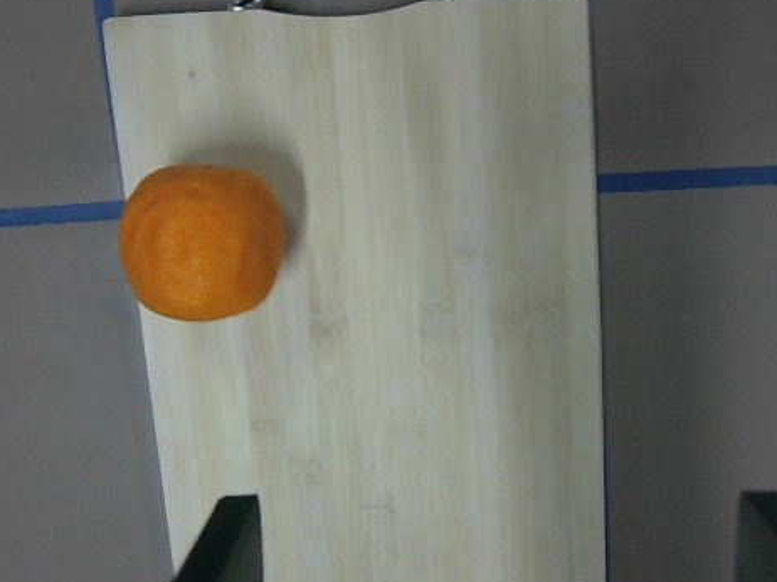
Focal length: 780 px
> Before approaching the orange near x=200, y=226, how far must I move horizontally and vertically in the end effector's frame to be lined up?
113 mm to the left, 41 mm up.
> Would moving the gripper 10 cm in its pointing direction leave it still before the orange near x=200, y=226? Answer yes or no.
Yes.
